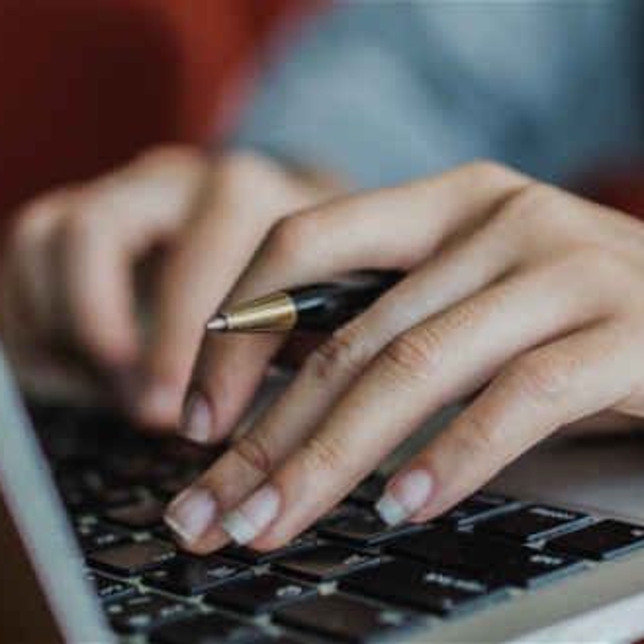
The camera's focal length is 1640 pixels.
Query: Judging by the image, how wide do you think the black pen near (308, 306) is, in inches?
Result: 0.4
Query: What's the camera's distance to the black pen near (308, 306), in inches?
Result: 14.7
